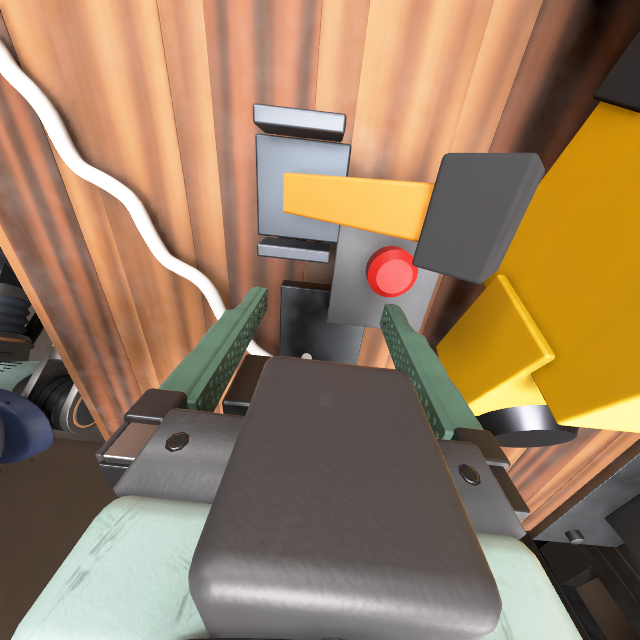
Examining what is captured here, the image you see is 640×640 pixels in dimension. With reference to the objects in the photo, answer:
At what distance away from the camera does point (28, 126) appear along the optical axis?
21.2 cm

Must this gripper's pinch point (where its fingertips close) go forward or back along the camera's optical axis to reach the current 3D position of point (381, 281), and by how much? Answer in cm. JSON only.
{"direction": "forward", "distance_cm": 2.2}

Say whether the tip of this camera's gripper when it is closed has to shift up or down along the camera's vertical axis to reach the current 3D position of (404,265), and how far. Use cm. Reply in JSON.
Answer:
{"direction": "up", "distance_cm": 3.2}

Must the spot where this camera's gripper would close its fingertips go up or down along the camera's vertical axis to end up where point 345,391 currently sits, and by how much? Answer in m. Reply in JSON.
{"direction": "down", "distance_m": 0.023}

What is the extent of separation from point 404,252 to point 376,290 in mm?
36

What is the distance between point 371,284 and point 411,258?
1.41 inches

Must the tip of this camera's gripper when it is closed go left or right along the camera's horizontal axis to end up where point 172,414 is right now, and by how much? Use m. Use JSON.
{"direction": "left", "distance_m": 0.040}

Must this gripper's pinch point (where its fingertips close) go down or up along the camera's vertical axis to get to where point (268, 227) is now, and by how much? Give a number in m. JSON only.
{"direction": "up", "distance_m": 0.068}

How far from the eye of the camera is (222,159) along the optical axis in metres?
0.218

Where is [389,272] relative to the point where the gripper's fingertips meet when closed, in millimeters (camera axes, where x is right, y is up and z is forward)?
(51, 27, 18)

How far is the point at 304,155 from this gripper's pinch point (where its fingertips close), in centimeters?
11.2

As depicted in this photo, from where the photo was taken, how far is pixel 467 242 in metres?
0.093

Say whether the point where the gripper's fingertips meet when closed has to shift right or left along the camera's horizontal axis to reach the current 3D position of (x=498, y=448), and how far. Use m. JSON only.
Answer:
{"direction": "right", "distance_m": 0.051}

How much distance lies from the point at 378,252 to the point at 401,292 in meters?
0.038

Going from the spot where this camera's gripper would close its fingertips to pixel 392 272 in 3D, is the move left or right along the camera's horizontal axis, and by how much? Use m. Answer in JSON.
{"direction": "right", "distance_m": 0.053}

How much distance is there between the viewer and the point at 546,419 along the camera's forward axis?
0.585ft

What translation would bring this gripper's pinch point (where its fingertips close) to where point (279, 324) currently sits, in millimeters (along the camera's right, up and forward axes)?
(-55, -15, 133)

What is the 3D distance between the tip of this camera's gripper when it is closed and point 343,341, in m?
0.128

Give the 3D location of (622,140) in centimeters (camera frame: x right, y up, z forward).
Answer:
(14.1, 8.3, 11.1)

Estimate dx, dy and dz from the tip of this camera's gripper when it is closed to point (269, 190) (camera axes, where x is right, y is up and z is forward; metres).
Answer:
(-0.043, 0.092, 0.018)
